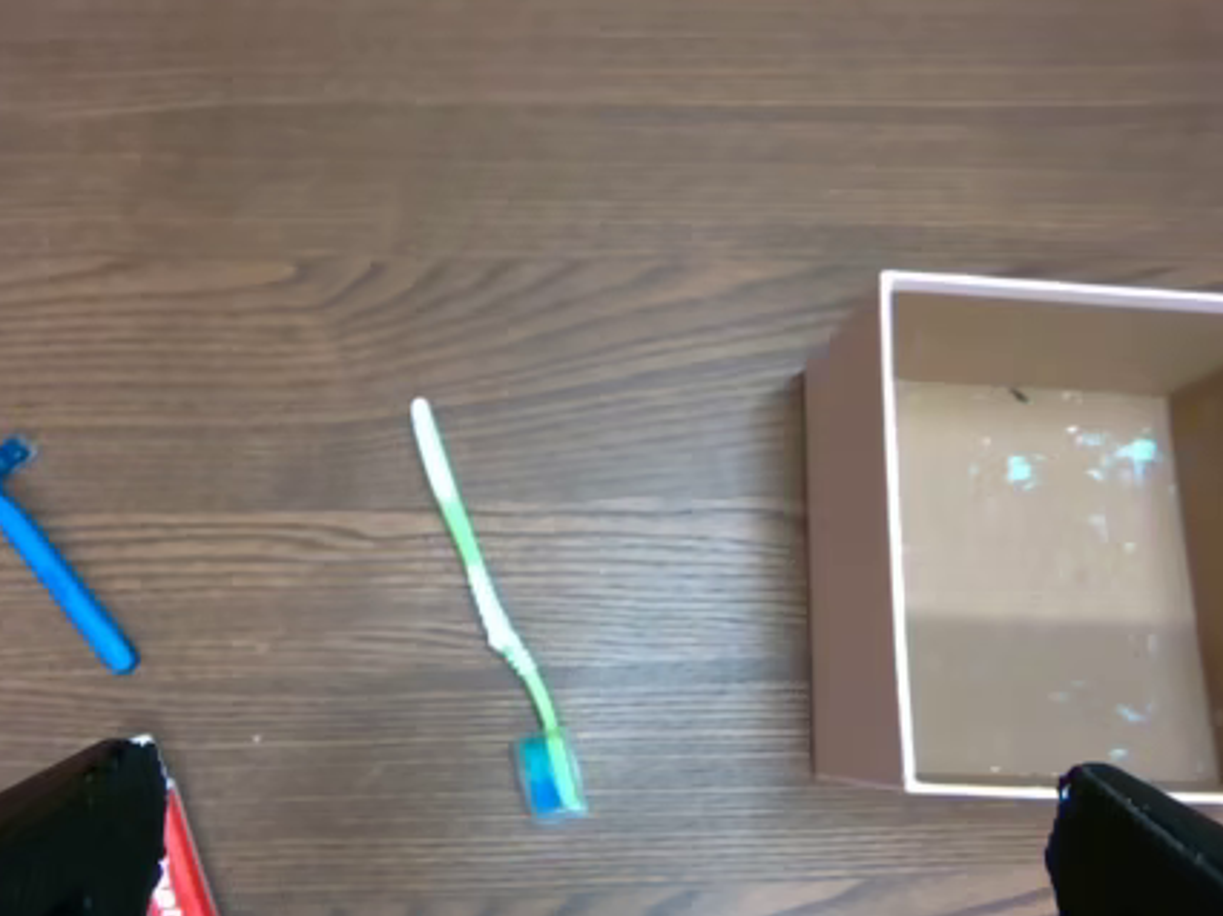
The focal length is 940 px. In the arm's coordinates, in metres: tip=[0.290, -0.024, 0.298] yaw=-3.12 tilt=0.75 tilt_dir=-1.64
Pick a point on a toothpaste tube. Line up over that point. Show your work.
Toothpaste tube: at (188, 905)
Going straight down, the gripper lands at: (530, 757)
Offset right in the picture ~ -0.125 m
Offset up in the picture ~ -0.055 m
Picture right, in the arm's axes = (cos(yaw), sin(yaw)) = (cos(-3.12), sin(-3.12)) = (-1.000, -0.022)
Picture up, in the arm's axes = (-sin(yaw), cos(yaw)) = (0.022, -1.000)
Move = offset right * picture right + offset up * picture up = -0.125 * (-1.000, -0.022) + (-0.055) * (0.022, -1.000) = (0.124, 0.058) m
New position = tip + move = (0.290, -0.024) + (0.124, 0.058) = (0.414, 0.034) m
Distance to move = sqrt(0.124**2 + 0.058**2) = 0.137 m
Already lined up (within 0.02 m)? 0.137 >= 0.02, so no
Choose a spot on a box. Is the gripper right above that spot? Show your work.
Box: at (1106, 590)
Going straight down, the gripper lands at: (530, 757)
Offset right in the picture ~ 0.262 m
Offset up in the picture ~ 0.076 m
Picture right, in the arm's axes = (cos(yaw), sin(yaw)) = (cos(-3.12), sin(-3.12)) = (-1.000, -0.022)
Picture up, in the arm's axes = (-sin(yaw), cos(yaw)) = (0.022, -1.000)
Move = offset right * picture right + offset up * picture up = 0.262 * (-1.000, -0.022) + 0.076 * (0.022, -1.000) = (-0.260, -0.082) m
New position = tip + move = (0.290, -0.024) + (-0.260, -0.082) = (0.030, -0.106) m
Distance to move = sqrt((-0.260)**2 + (-0.082)**2) = 0.273 m
Lined up (within 0.02 m)? 0.273 >= 0.02, so no
